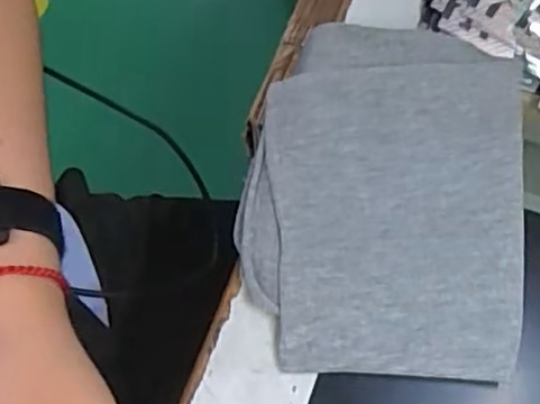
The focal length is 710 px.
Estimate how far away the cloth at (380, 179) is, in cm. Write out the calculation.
Opposite edges: (378, 27), (378, 375)
Physical size: about 14.8 cm
Size in the image = 375 - 27 = 348 px
Depth = focal length * physical size / size in the image = 710 * 14.8 / 348 = 30.2 cm
